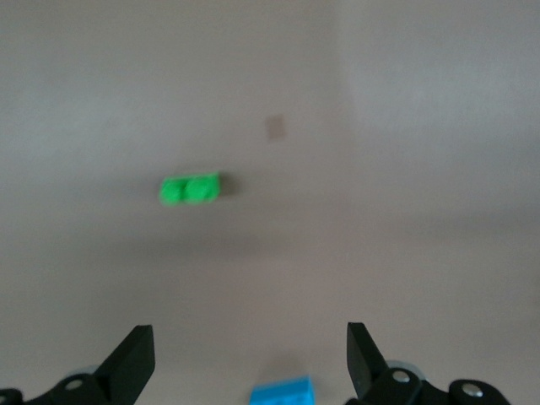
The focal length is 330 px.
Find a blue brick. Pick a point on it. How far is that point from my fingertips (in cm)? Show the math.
Where the fingertips would meet: at (252, 329), depth ≈ 16.4 cm
Blue brick: at (295, 391), depth ≈ 48.0 cm
Forward = object depth - fingertip depth = 48.0 - 16.4 = 31.6 cm
Right of the fingertips ≈ 4.4 cm
Down from the fingertips ≈ 21.2 cm
Total distance = sqrt(forward^2 + right^2 + down^2) = sqrt(31.6^2 + 4.4^2 + 21.2^2) = 38.3 cm
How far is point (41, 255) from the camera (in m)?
0.494
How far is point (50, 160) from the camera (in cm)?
45.9
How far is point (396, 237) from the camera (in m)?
0.441
